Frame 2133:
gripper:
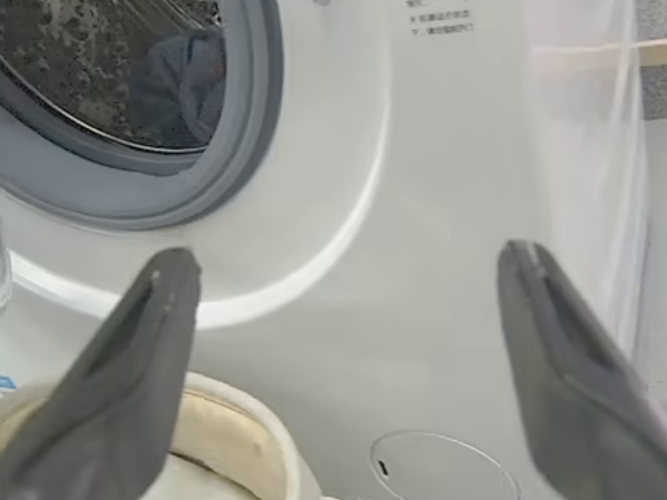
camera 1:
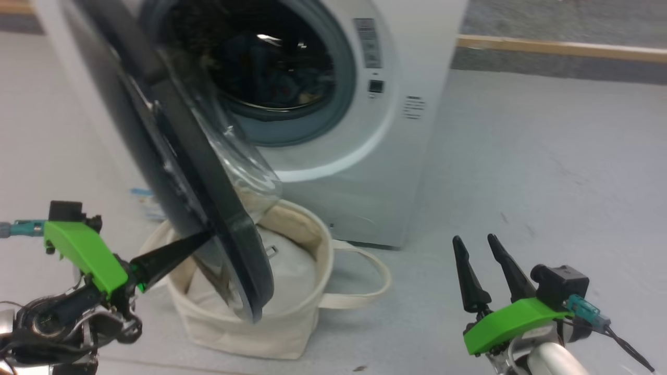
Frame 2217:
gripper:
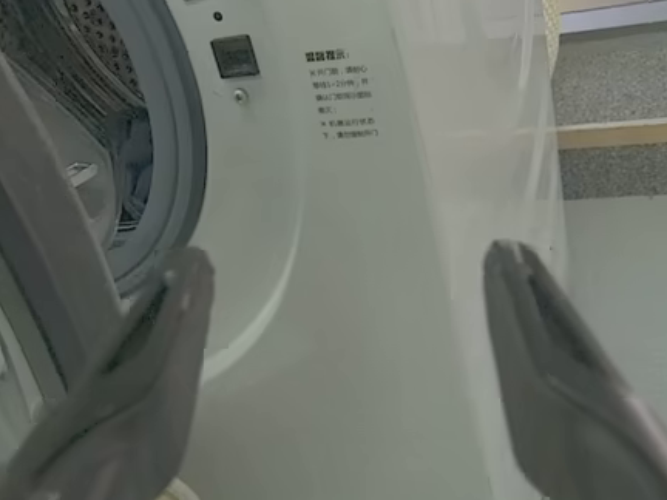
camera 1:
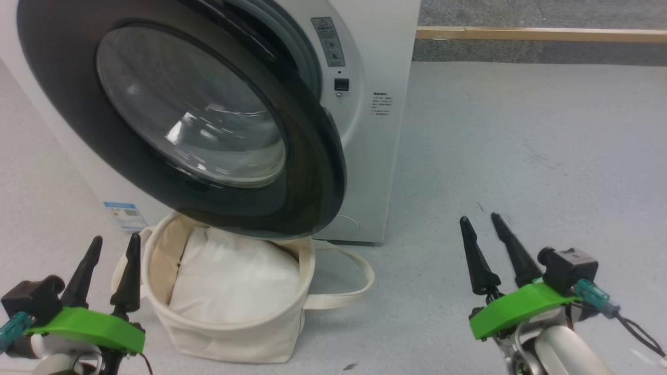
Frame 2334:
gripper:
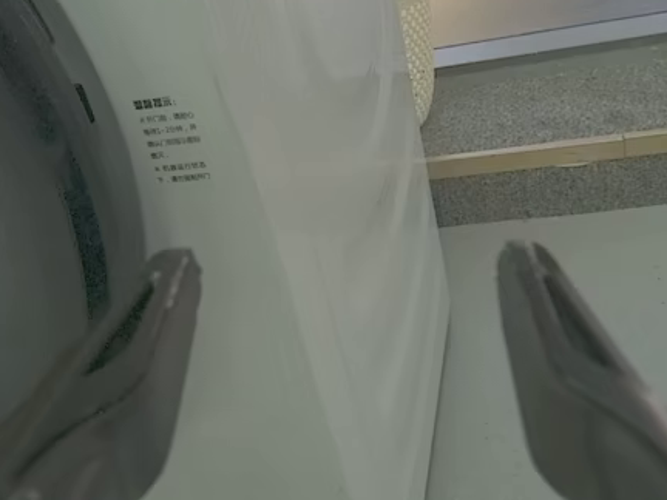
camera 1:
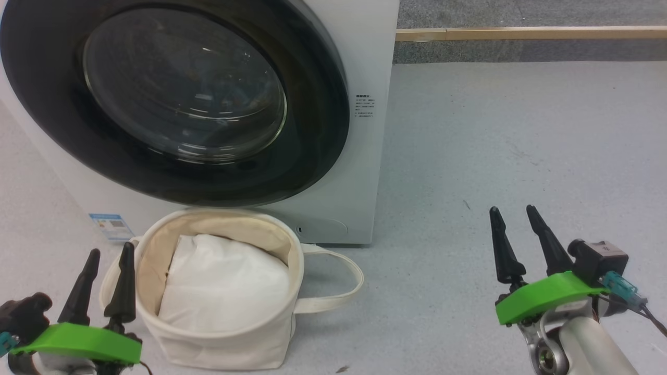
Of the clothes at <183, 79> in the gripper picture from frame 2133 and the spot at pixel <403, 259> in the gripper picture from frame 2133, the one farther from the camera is the clothes at <183, 79> in the gripper picture from frame 2133.
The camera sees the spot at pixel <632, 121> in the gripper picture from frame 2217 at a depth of 1054 mm.
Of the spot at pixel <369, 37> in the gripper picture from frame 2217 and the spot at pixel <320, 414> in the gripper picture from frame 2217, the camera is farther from the spot at pixel <320, 414> in the gripper picture from frame 2217.
